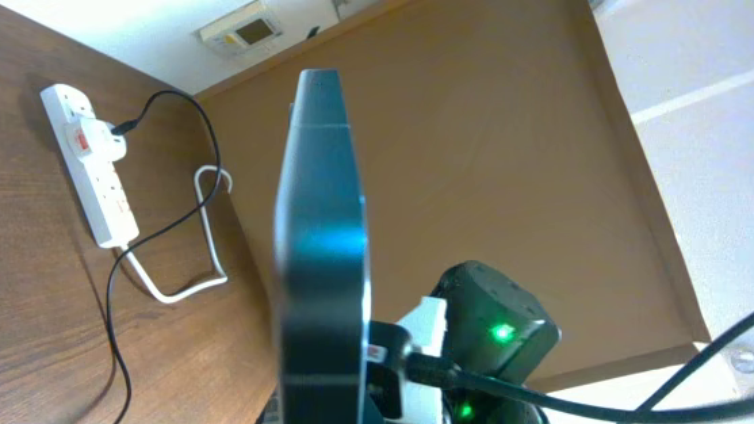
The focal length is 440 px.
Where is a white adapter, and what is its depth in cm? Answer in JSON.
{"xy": [94, 148], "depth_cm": 51.1}
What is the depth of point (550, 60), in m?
0.794
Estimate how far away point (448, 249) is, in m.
0.862
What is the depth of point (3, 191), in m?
0.433
